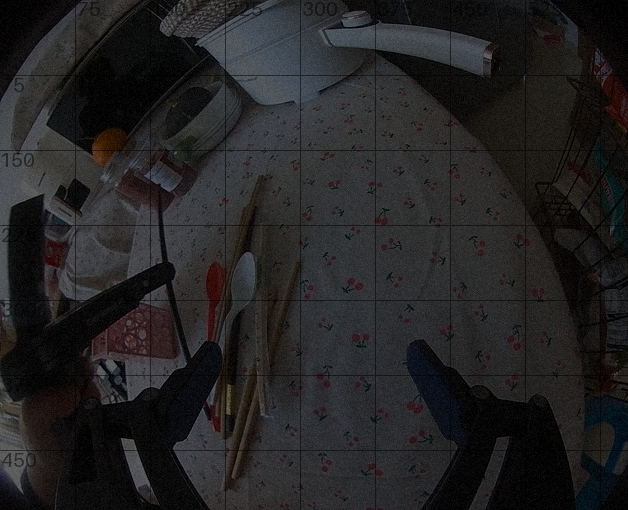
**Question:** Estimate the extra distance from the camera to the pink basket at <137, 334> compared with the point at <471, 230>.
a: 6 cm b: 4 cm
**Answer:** a

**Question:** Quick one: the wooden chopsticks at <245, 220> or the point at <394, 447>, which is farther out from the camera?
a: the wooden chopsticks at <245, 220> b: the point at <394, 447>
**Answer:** a

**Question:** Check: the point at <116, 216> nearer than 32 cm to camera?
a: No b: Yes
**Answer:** a

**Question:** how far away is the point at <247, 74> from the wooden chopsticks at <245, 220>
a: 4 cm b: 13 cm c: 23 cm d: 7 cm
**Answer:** c

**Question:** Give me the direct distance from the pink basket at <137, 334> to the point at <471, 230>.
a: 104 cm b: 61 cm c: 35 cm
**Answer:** c

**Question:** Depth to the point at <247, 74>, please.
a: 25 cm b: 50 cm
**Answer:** a

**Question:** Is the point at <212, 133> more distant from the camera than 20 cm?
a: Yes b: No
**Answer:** a

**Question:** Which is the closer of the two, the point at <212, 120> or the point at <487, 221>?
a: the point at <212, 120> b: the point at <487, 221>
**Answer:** b

